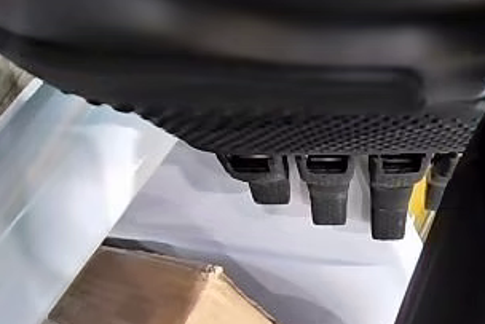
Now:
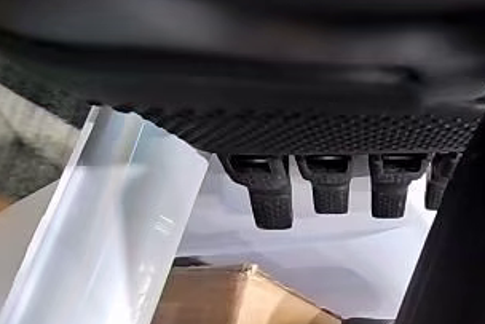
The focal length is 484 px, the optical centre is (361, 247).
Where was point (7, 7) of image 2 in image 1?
on the gripper
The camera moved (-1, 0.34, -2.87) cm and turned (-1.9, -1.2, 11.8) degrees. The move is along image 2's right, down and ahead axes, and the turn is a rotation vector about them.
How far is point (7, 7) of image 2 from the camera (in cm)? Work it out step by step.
In image 1: it moves with the camera, so can't triangulate
Estimated depth ≈ 4.7 cm
